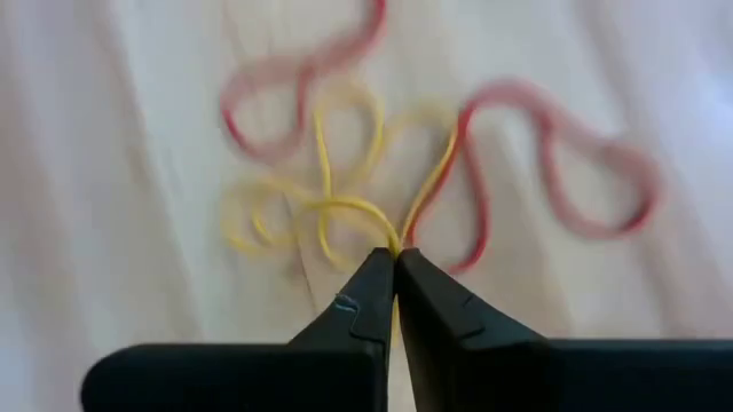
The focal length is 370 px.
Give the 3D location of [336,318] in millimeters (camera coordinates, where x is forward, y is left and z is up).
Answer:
(66, 5, -20)

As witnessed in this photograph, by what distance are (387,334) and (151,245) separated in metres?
0.12

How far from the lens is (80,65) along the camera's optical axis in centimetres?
15.4

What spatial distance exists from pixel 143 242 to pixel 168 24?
0.09 meters

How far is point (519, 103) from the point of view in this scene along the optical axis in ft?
0.48

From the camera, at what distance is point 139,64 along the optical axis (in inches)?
6.01

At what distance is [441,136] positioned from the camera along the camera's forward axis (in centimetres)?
14.5

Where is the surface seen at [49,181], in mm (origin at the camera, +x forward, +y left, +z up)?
(150, 128, 9)

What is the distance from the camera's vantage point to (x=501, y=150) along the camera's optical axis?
144mm

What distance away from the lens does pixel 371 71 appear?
149mm

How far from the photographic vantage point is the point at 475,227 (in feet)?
0.47

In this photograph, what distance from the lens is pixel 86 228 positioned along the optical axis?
5.84 inches

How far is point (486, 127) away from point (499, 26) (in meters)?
0.04

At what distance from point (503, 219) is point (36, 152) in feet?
0.62

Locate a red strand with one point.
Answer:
(441,188)
